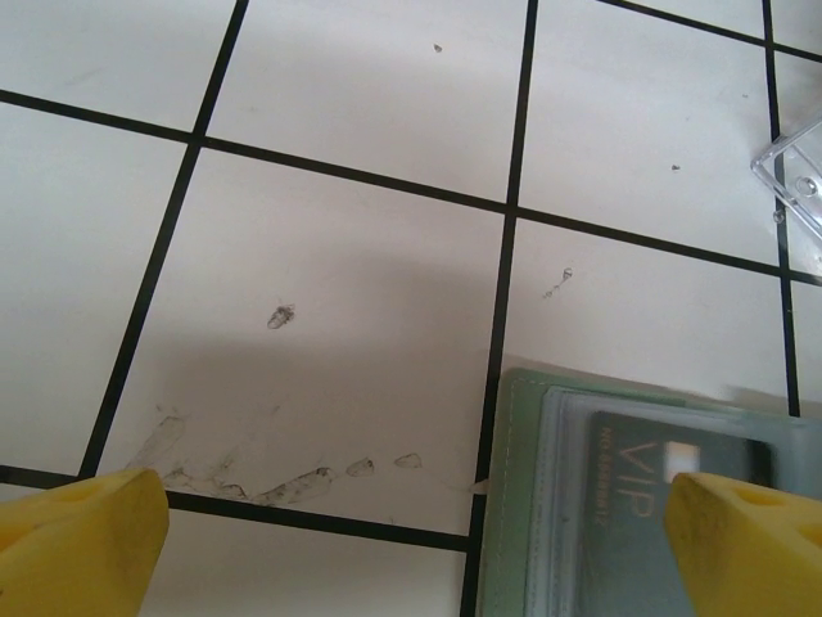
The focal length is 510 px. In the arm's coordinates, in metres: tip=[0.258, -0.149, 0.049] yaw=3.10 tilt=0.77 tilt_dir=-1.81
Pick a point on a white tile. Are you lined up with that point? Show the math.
White tile: at (347, 82)
Where the gripper would land, going straight down: (383, 486)
Offset right in the image ≈ -0.014 m
Offset up in the image ≈ 0.125 m
Image right, in the arm's axes = (cos(yaw), sin(yaw)) = (cos(3.10), sin(3.10)) = (-0.999, 0.042)
Image up, in the arm's axes = (-sin(yaw), cos(yaw)) = (-0.042, -0.999)
Move = offset right × image right + offset up × image up = -0.014 × (-0.999, 0.042) + 0.125 × (-0.042, -0.999) = (0.009, -0.125) m
Goal = tip + move = (0.258, -0.149) + (0.009, -0.125) = (0.267, -0.274) m
Distance to move = √(0.009² + (-0.125)²) = 0.125 m
Lined up (within 0.02 m)? 0.125 ≥ 0.02, so no
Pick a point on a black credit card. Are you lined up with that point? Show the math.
Black credit card: at (629, 577)
Where the gripper would land, going straight down: (383, 486)
Offset right in the image ≈ 0.067 m
Offset up in the image ≈ -0.024 m
Image right, in the arm's axes = (cos(yaw), sin(yaw)) = (cos(3.10), sin(3.10)) = (-0.999, 0.042)
Image up, in the arm's axes = (-sin(yaw), cos(yaw)) = (-0.042, -0.999)
Move = offset right × image right + offset up × image up = 0.067 × (-0.999, 0.042) + (-0.024) × (-0.042, -0.999) = (-0.066, 0.027) m
Goal = tip + move = (0.258, -0.149) + (-0.066, 0.027) = (0.192, -0.122) m
Distance to move = √((-0.066)² + 0.027²) = 0.071 m
Lined up (within 0.02 m)? 0.071 ≥ 0.02, so no
